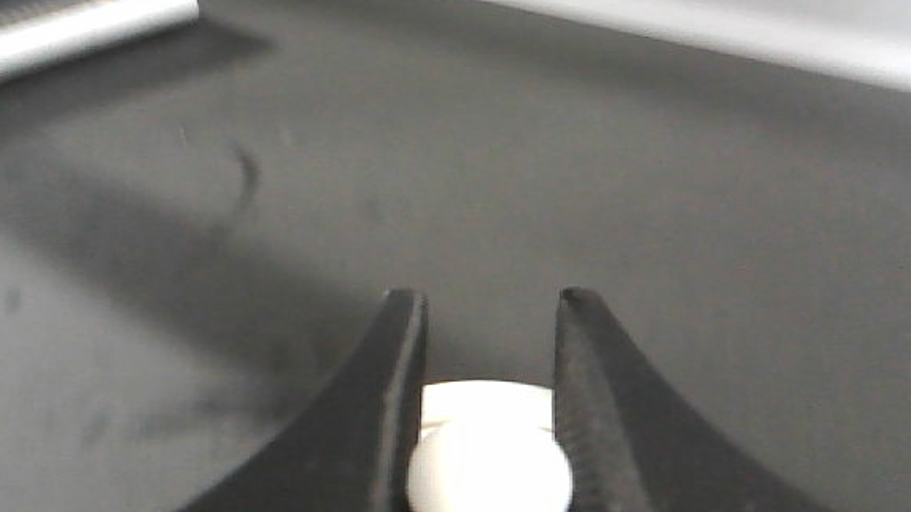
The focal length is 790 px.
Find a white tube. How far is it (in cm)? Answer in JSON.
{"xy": [153, 7], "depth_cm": 78.9}
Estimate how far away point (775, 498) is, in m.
0.07
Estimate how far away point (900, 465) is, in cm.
35.6
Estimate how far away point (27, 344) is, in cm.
42.1
